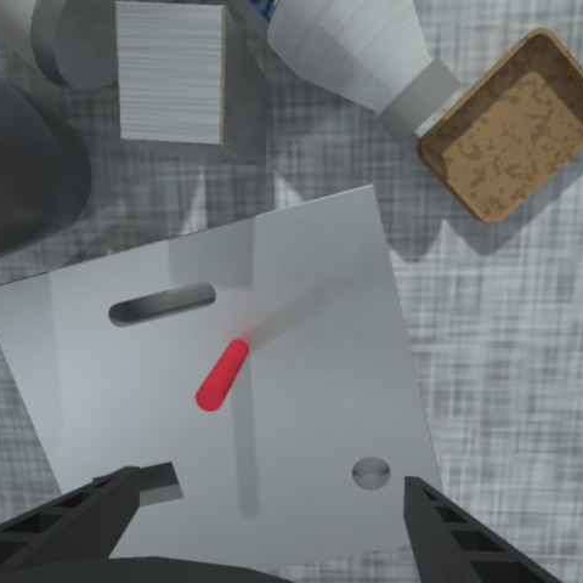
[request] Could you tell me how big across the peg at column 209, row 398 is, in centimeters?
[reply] 0.8 centimeters
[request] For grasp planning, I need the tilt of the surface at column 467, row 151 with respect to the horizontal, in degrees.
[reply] 0°
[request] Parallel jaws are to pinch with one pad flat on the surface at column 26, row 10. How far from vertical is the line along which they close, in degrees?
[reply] 29°
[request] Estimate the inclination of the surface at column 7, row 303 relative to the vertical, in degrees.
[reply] 90°
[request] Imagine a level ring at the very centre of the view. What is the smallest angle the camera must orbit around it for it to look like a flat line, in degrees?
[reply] 77°
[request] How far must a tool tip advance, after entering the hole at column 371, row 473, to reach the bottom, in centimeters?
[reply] 0.8 centimeters
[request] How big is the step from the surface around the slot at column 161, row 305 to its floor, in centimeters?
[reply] 1.7 centimeters
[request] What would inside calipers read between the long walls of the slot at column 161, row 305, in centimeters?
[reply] 0.9 centimeters
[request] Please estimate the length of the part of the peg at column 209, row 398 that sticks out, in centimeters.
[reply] 4.1 centimeters
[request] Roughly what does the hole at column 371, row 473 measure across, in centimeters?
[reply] 1.5 centimeters
